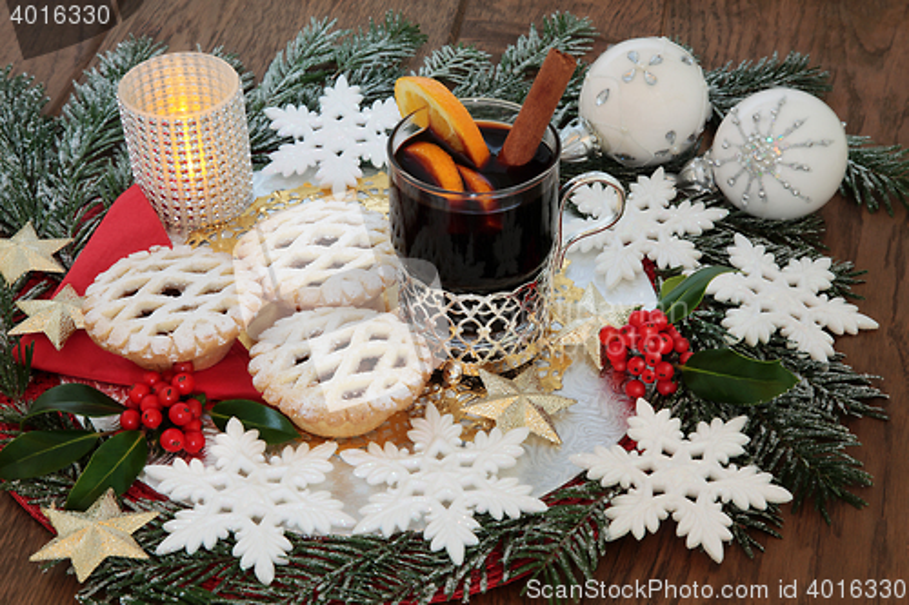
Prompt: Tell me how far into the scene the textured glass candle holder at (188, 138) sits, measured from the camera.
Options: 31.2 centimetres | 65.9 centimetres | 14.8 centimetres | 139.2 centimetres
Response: 65.9 centimetres

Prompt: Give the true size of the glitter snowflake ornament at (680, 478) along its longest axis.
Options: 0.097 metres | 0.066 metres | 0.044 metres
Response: 0.097 metres

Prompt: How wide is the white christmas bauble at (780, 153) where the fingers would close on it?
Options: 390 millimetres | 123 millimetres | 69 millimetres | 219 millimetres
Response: 69 millimetres

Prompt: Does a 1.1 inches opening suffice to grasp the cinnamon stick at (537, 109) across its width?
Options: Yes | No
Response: Yes

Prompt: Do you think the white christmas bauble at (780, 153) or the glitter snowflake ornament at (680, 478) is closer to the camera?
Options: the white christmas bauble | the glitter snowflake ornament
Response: the glitter snowflake ornament

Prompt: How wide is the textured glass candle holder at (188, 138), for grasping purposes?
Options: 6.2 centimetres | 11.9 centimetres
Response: 6.2 centimetres

